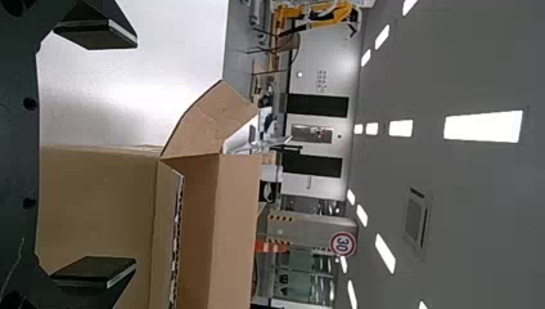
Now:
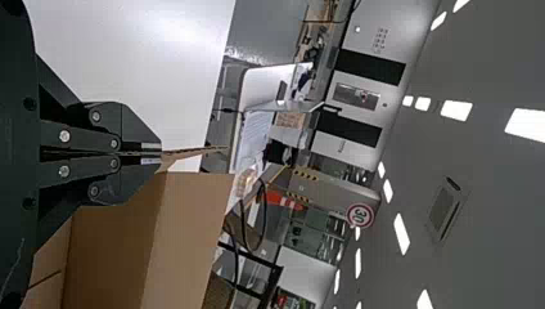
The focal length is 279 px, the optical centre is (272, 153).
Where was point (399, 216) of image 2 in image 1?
[378, 237]
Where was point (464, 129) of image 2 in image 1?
[412, 144]
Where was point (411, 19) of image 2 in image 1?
[344, 60]
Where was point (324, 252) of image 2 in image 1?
[316, 295]
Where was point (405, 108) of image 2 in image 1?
[358, 136]
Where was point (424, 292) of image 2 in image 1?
[422, 304]
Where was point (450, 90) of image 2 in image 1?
[393, 112]
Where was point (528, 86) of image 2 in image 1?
[450, 98]
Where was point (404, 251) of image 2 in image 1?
[392, 270]
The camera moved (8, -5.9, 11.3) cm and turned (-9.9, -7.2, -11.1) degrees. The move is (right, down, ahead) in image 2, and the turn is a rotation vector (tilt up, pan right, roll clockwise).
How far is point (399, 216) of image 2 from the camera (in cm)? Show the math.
In image 1: (378, 237)
Lens distortion: small
Corrected for the turn = (378, 237) rotated by (9.9, 7.2, 11.1) degrees = (400, 212)
Parallax in y = 212 - 216 = -4 px, too small to triangulate
Depth by eye ~ 558.2 cm
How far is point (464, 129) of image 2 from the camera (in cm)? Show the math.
In image 1: (412, 144)
Lens distortion: small
Corrected for the turn = (412, 144) rotated by (9.9, 7.2, 11.1) degrees = (465, 126)
Parallax in y = 126 - 129 = -3 px, too small to triangulate
Depth by eye ~ 404.8 cm
